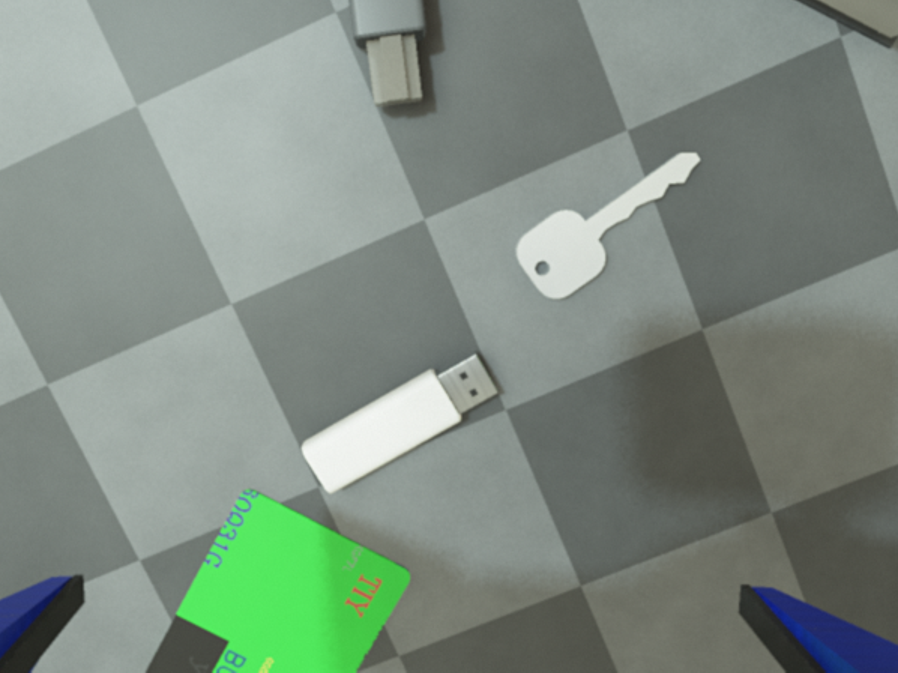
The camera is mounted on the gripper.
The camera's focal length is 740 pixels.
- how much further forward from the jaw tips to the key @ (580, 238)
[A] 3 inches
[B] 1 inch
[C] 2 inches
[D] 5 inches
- A
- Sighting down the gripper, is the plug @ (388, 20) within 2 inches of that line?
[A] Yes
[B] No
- B
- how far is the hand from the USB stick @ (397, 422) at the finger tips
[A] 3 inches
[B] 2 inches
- A
